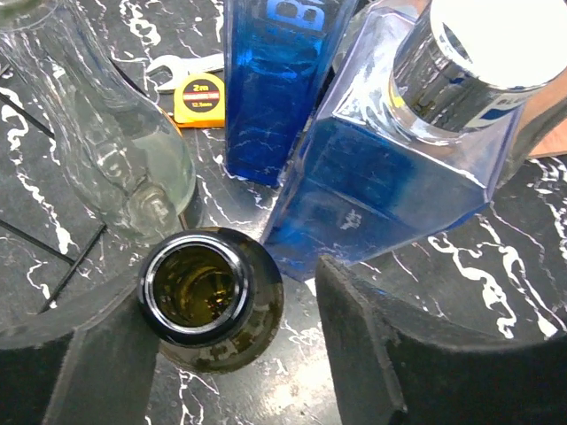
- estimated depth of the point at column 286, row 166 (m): 0.345
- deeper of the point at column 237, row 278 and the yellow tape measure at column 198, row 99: yellow tape measure at column 198, row 99
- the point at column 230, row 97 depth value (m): 0.253
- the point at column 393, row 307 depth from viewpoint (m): 0.095
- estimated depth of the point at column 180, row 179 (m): 0.239
